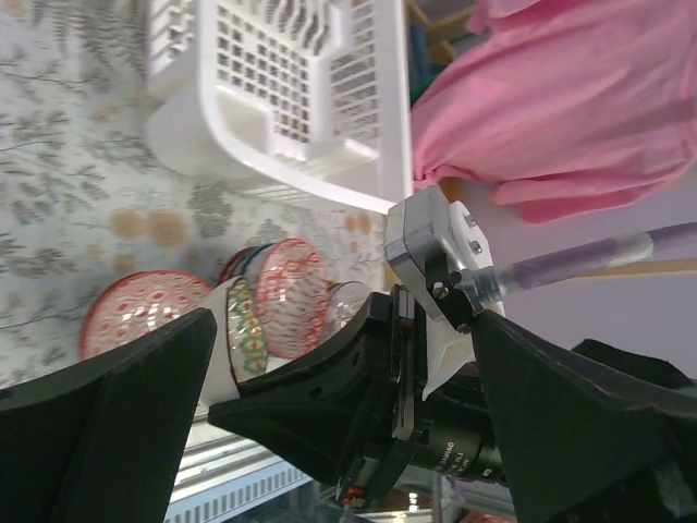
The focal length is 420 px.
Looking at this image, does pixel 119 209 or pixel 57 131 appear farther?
pixel 119 209

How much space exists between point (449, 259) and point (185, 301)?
28.6cm

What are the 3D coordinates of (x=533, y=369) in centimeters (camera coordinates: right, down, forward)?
(4.4, 2.5, 10.2)

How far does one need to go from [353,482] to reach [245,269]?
9.36 inches

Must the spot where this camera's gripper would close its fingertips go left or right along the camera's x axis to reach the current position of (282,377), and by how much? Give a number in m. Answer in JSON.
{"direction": "left", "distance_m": 0.032}

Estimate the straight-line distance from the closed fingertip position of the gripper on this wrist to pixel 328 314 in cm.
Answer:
36.9

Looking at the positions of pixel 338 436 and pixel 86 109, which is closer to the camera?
pixel 338 436

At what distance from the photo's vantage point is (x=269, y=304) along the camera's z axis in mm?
391

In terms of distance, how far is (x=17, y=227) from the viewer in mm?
333

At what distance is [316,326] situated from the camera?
0.46 m

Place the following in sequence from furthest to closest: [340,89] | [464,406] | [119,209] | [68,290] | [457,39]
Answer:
1. [457,39]
2. [340,89]
3. [119,209]
4. [68,290]
5. [464,406]

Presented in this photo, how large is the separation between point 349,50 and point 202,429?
531 mm

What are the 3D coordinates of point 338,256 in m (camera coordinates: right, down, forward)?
(-0.020, -0.017, 0.655)

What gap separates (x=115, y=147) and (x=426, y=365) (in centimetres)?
37.0

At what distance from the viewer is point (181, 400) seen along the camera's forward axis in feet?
0.40

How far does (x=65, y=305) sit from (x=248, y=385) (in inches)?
8.88

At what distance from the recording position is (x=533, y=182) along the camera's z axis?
81.4 centimetres

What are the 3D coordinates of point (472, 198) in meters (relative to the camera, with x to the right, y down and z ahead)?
(0.265, -0.151, 0.927)

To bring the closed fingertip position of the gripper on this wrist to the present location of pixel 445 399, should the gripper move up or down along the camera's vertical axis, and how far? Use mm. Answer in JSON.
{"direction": "down", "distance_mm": 43}

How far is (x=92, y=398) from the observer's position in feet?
0.26

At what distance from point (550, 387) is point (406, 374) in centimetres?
9.4

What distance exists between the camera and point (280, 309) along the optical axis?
0.41 metres

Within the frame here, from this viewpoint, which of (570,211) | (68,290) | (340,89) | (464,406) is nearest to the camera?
(464,406)

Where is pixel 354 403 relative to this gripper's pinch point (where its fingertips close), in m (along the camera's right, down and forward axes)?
(0.005, 0.044, 0.046)

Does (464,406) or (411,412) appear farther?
(464,406)

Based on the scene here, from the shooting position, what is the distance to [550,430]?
9.4cm

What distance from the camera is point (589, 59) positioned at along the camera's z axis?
60.9cm
